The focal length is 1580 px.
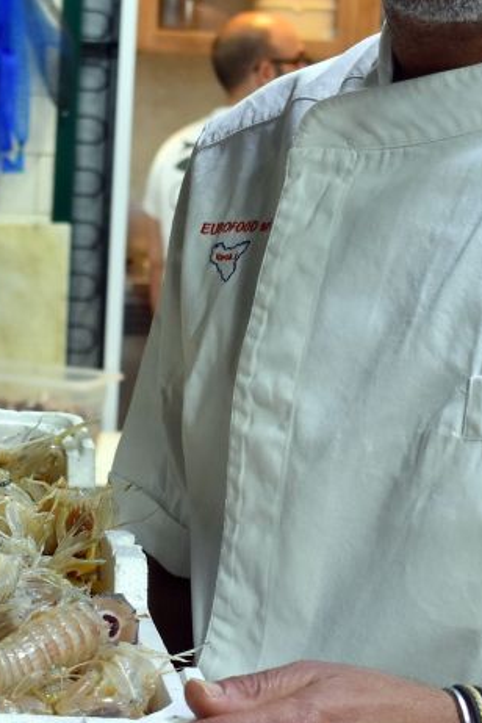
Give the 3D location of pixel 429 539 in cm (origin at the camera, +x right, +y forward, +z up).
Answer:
(13, 116, -13)

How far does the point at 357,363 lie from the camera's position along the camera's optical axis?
48.6 inches

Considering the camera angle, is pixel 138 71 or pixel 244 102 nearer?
pixel 244 102

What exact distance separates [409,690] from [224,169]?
0.58 m

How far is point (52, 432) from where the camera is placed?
4.29 ft

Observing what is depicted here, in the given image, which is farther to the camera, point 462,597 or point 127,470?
point 127,470

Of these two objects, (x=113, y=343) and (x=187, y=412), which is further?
(x=113, y=343)

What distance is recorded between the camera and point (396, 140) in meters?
1.27

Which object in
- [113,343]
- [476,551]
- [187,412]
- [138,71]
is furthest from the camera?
[138,71]

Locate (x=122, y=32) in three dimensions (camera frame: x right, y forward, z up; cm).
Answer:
(-31, 415, 87)

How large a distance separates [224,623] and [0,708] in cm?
39

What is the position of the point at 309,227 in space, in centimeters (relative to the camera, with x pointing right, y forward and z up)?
(5, 129, 11)

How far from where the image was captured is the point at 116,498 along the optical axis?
1.47 metres

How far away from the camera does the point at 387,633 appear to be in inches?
46.2

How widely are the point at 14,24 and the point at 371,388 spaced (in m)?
2.77

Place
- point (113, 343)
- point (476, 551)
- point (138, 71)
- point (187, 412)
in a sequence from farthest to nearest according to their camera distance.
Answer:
point (138, 71) → point (113, 343) → point (187, 412) → point (476, 551)

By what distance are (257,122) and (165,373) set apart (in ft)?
0.81

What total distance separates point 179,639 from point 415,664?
13.3 inches

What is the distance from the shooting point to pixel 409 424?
3.91 feet

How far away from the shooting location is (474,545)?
1.14 m

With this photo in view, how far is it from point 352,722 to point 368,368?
1.10 ft

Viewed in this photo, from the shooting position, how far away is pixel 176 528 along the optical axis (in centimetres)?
146

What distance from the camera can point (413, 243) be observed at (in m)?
1.23
